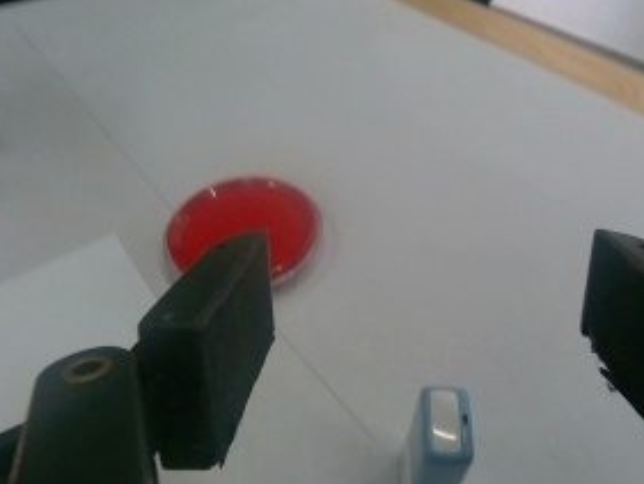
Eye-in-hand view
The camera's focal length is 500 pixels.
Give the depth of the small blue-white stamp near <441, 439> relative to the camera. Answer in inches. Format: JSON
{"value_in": 5.4}
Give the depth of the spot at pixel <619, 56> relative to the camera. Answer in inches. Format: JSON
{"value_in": 56.4}
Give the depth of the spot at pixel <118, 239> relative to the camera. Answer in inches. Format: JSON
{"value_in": 11.1}
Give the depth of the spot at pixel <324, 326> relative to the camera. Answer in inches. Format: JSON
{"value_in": 9.3}
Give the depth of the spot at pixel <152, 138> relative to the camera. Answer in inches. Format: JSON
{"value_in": 13.5}
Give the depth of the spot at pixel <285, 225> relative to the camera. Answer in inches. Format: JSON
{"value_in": 10.3}
